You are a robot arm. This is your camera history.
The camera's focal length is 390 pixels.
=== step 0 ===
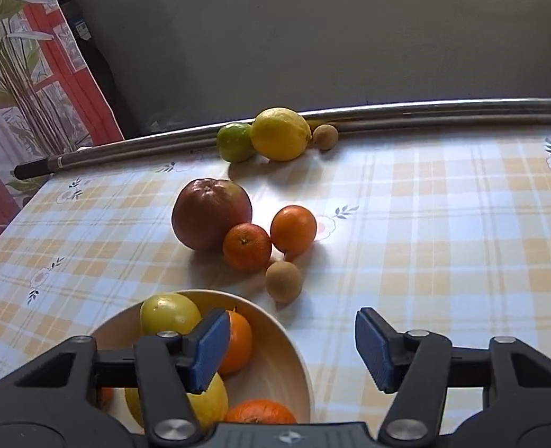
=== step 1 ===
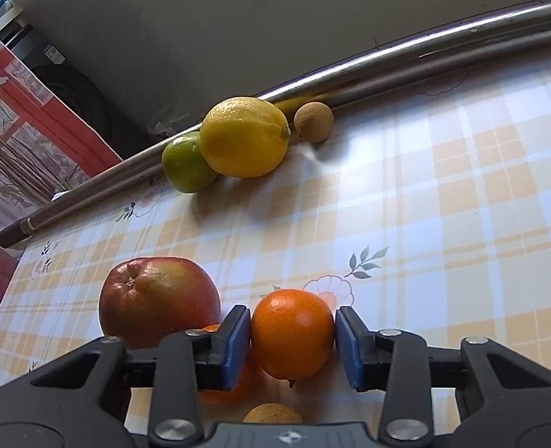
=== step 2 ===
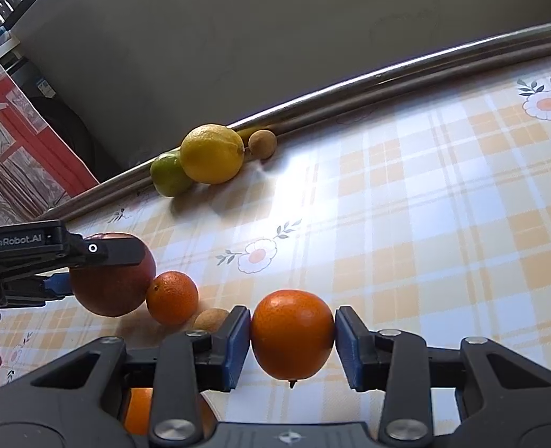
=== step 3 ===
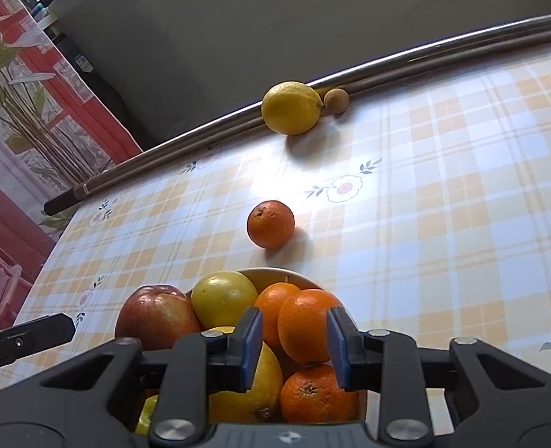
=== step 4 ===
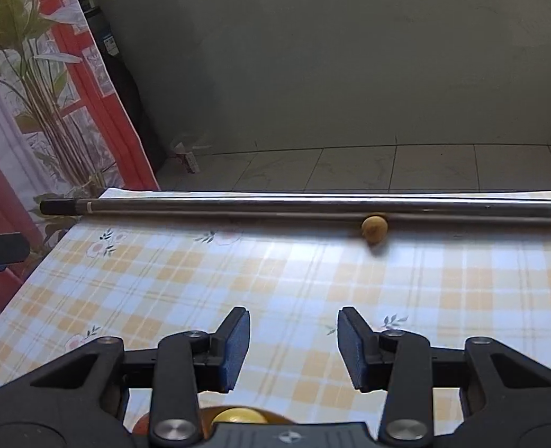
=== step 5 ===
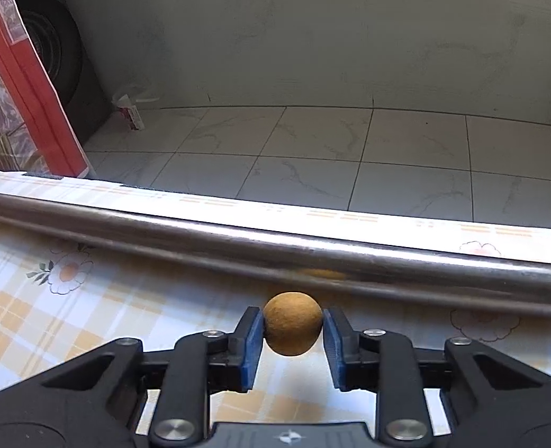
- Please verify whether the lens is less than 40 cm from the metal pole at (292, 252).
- yes
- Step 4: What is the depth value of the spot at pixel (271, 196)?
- In camera coordinates, the spot at pixel (271, 196) has a depth of 49 cm.
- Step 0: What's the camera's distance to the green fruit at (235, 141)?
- The green fruit at (235, 141) sits 43 cm from the camera.
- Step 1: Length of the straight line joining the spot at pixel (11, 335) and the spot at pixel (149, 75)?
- The segment joining the spot at pixel (11, 335) and the spot at pixel (149, 75) has a length of 132 cm.
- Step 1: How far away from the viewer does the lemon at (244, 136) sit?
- The image puts the lemon at (244, 136) at a depth of 24 cm.
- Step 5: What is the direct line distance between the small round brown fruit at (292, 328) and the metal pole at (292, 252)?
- The real-world distance between the small round brown fruit at (292, 328) and the metal pole at (292, 252) is approximately 8 cm.
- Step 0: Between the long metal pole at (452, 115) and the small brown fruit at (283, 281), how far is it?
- The estimated distance from the long metal pole at (452, 115) to the small brown fruit at (283, 281) is 25 cm.
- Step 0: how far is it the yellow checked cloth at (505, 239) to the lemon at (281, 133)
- Measured point to point, the yellow checked cloth at (505, 239) and the lemon at (281, 133) are 24 cm apart.
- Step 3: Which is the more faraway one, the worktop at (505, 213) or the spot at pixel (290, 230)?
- Checking the worktop at (505, 213) against the spot at pixel (290, 230), the farther from the camera turns out to be the spot at pixel (290, 230).
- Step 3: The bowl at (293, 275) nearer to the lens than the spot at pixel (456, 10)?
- yes
